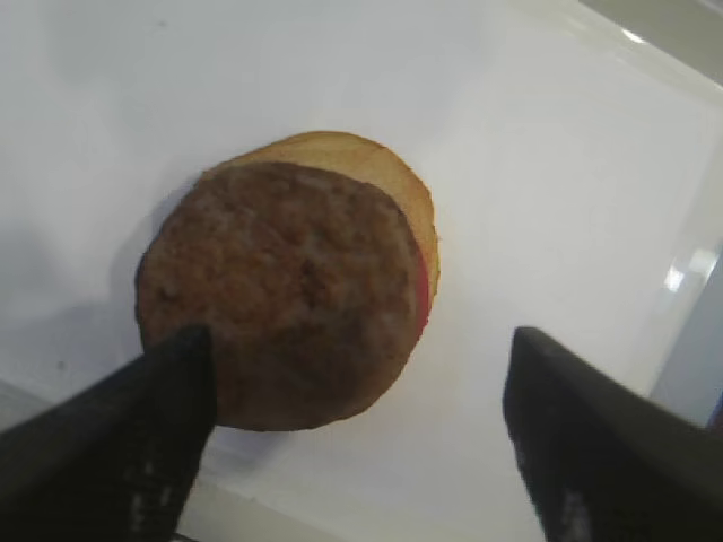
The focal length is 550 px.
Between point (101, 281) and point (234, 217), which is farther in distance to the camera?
point (101, 281)

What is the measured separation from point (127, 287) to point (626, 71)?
0.686ft

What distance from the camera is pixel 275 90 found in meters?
0.205

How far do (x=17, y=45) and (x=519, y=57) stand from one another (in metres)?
0.182

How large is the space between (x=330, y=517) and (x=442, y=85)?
0.569 ft

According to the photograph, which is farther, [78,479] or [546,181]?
[546,181]

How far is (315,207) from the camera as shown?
0.560ft

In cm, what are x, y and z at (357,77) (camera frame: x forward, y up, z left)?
(20.8, 6.7, 0.3)

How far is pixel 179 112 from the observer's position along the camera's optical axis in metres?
0.201

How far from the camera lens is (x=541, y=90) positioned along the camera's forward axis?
21.7 centimetres

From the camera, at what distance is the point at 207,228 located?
16.8cm

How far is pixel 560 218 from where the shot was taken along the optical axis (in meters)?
0.221

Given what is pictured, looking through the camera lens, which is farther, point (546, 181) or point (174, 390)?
point (546, 181)

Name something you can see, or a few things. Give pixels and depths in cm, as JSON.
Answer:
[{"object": "meat patty", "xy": [282, 294], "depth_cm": 17.1}]

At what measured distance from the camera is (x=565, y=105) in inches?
8.60

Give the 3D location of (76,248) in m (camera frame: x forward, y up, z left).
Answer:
(0.200, 0.002, 0.104)

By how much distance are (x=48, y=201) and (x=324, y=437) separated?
0.133 m

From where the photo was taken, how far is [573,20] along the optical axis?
21.7 cm
